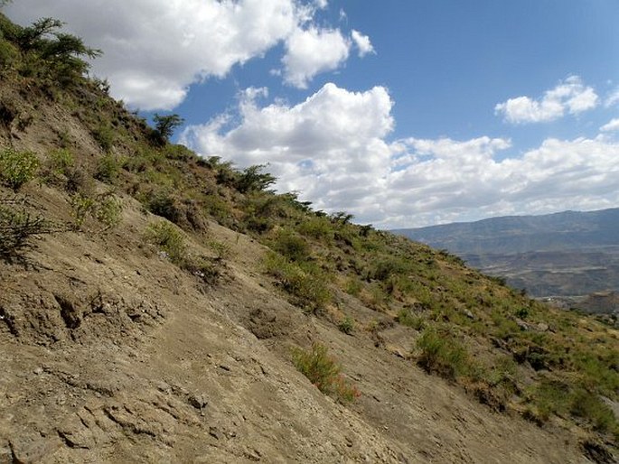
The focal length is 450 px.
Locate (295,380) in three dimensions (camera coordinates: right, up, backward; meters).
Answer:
(-0.25, -2.53, -7.66)

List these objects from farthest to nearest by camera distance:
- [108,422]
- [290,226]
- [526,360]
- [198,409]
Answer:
[290,226] → [526,360] → [198,409] → [108,422]

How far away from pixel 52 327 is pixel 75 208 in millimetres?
4195

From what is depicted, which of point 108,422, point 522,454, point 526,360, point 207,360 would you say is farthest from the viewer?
point 526,360

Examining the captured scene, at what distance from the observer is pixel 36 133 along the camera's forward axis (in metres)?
13.2

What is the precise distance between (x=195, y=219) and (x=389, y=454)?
31.5ft

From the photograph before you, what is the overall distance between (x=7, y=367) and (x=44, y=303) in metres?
1.04

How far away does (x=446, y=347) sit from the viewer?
574 inches

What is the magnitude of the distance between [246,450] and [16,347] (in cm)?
273

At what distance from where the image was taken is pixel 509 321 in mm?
23828

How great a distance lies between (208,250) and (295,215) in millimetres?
15990

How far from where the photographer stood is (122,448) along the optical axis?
4215 millimetres

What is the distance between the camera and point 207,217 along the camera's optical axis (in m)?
18.0

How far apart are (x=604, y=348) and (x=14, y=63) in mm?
31643

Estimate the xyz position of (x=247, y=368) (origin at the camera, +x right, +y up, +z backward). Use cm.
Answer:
(-97, -213, -698)

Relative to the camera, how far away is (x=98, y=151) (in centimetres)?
1773

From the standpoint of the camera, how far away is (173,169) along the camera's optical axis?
952 inches

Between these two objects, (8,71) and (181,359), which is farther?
(8,71)

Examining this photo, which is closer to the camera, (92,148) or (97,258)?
(97,258)

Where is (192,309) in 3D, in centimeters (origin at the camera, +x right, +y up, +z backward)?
(-206, -137, -796)

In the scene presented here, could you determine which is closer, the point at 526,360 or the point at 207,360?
the point at 207,360

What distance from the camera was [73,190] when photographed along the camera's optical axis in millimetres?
9734

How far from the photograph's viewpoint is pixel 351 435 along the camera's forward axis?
7102mm
